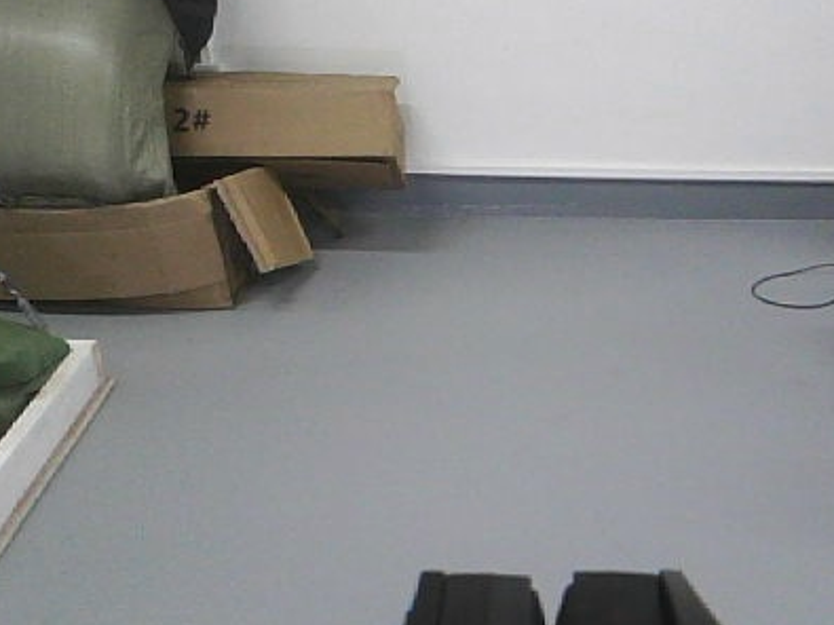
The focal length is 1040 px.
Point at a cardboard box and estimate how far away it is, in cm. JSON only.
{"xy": [324, 129], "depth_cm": 230.9}
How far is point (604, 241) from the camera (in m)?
2.60
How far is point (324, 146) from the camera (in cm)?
230.5
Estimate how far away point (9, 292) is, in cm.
216.9
